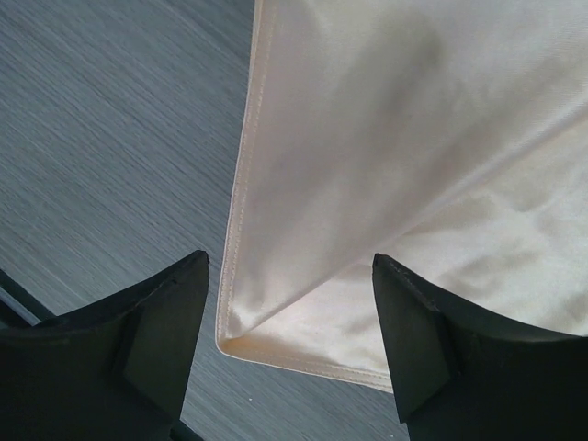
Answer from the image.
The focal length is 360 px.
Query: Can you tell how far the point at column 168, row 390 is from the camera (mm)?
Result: Approx. 105 millimetres.
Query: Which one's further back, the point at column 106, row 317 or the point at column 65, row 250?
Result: The point at column 65, row 250.
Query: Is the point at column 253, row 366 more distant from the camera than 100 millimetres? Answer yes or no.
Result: Yes.
